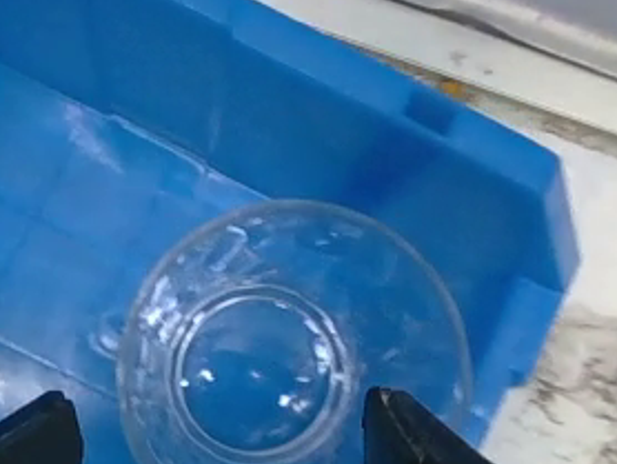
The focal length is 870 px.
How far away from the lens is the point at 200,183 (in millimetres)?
296

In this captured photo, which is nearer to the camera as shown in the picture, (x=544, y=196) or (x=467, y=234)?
(x=544, y=196)

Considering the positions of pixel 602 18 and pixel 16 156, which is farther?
pixel 602 18

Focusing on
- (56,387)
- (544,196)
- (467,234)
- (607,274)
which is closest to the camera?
(544,196)

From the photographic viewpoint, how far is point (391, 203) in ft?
0.811

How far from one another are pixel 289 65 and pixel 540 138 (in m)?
0.156

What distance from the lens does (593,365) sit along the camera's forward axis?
312 millimetres

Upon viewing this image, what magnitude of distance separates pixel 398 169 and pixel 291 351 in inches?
3.44

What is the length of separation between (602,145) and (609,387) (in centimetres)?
8.9

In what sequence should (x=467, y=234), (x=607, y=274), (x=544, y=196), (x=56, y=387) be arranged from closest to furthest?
(x=544, y=196) < (x=467, y=234) < (x=56, y=387) < (x=607, y=274)

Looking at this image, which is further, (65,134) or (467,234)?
(65,134)

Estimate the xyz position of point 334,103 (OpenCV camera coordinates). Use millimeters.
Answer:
(6, -29, 203)

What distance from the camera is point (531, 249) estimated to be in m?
0.233

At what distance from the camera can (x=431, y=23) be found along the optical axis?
32.9 cm

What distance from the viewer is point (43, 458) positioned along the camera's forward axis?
11.9 centimetres

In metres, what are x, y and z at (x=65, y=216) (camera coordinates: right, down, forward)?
(-0.081, -0.005, 0.287)

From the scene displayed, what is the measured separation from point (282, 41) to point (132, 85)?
0.254ft

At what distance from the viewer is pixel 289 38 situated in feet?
0.640

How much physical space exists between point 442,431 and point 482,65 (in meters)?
0.231

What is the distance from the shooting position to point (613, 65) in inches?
13.13

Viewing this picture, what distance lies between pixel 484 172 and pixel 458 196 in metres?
0.020

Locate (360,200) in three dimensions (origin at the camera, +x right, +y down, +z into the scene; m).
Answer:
(0.015, -0.009, 0.257)

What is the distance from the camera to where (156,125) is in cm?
28.3
